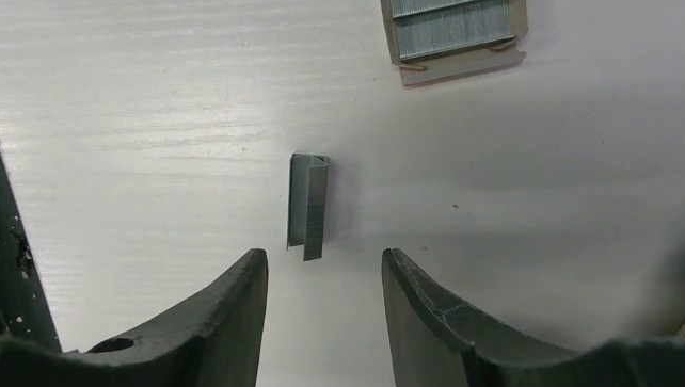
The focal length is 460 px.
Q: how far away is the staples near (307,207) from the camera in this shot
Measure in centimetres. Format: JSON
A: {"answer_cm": 16.7}
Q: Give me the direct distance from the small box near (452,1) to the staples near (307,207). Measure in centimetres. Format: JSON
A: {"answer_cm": 8.3}
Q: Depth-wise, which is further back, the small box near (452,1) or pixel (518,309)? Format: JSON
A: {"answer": "pixel (518,309)"}
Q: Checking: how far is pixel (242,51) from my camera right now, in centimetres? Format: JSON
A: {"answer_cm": 15.6}
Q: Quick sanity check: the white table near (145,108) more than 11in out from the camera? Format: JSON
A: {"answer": false}
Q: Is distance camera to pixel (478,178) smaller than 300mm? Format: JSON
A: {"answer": true}
